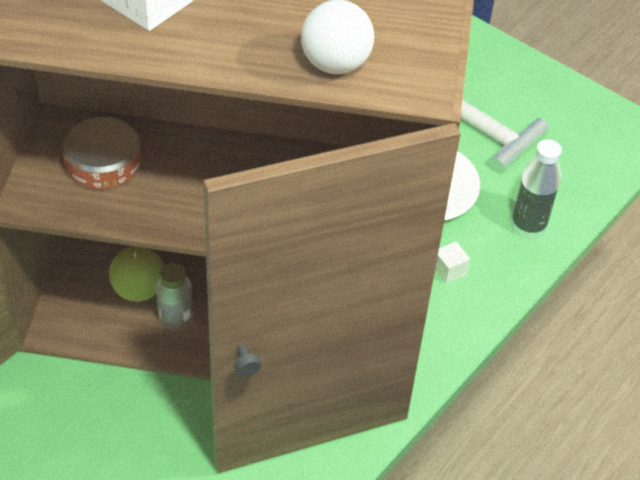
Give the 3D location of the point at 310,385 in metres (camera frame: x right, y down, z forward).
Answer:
(-0.010, 0.159, 1.366)

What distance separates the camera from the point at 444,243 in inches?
66.27

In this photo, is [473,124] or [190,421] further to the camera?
[473,124]

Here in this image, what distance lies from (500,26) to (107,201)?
2.127 meters

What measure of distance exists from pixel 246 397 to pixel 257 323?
131 mm

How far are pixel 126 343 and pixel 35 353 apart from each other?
0.366 feet

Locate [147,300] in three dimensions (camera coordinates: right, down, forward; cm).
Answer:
(-21.9, 7.7, 159.1)

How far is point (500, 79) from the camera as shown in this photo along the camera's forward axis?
189.4cm

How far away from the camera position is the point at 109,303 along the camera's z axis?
158.5 centimetres

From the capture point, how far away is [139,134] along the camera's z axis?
1441 mm

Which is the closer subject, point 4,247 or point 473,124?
point 4,247

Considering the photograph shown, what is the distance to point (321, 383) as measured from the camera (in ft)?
4.498

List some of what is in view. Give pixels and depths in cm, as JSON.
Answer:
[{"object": "bottle", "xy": [537, 192], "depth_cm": 162.1}, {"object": "ball", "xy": [337, 37], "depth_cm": 111.7}]

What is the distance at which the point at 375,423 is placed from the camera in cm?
148.3

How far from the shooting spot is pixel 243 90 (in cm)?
114.8

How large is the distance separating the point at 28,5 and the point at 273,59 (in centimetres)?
24.7

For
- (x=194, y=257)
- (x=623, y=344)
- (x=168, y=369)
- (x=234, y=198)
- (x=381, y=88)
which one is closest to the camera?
(x=234, y=198)

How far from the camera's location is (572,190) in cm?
175.6
